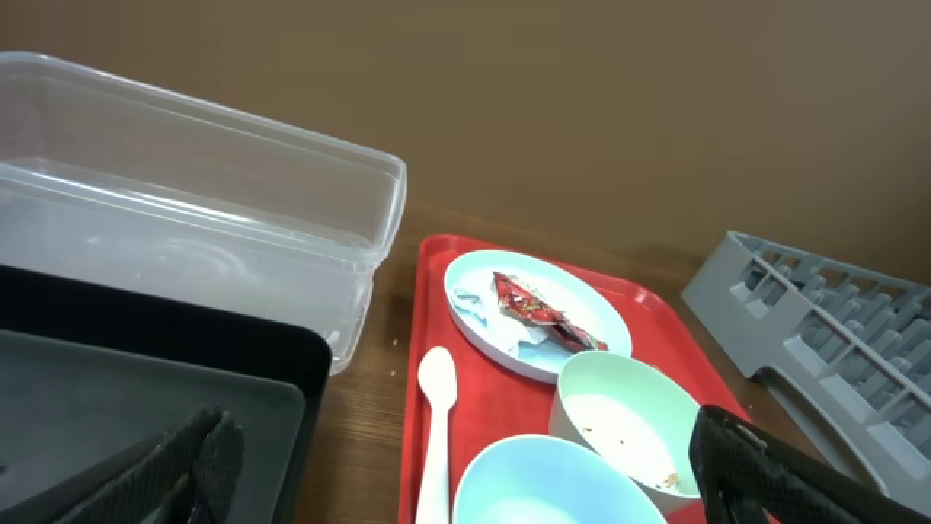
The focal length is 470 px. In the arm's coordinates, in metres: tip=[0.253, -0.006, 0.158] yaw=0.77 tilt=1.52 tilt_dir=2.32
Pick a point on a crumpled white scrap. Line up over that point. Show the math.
Crumpled white scrap: at (473, 303)
Going straight down, the gripper lands: below the picture
Gap right in the picture ≈ 0.060 m
Gap up in the picture ≈ 0.294 m
Picture right, in the arm's axes = (cos(yaw), sin(yaw)) = (cos(0.77), sin(0.77)) = (0.718, 0.696)
Picture up, in the arm's axes = (-sin(yaw), cos(yaw)) = (-0.696, 0.718)
Move = gap right × picture right + gap up × picture up = 0.060 × (0.718, 0.696) + 0.294 × (-0.696, 0.718) = (-0.162, 0.253) m
Target = tip + move = (0.253, -0.006) + (-0.162, 0.253) = (0.091, 0.247) m
Length of the move = √((-0.162)² + 0.253²) = 0.300 m
Lined up before moving (within 0.02 m)? 0.300 ≥ 0.02, so no
